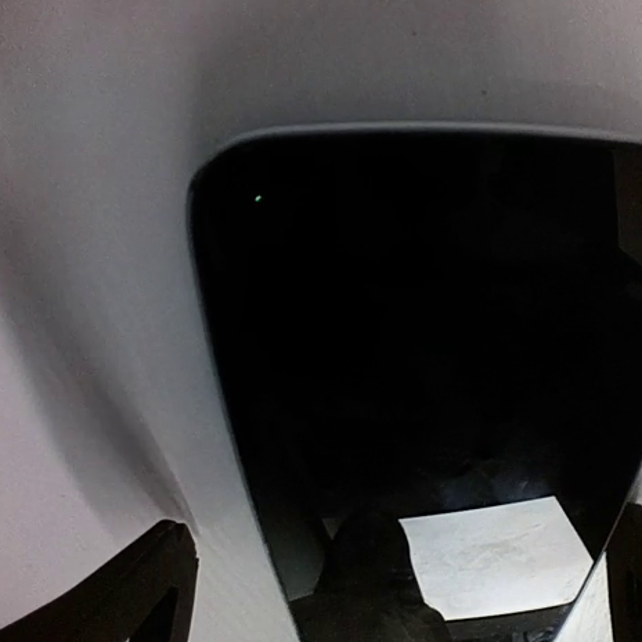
Question: How far do the arm's fingertips sit from the phone seen at [444, 338] in centimeters? Number only.
Answer: 5.3

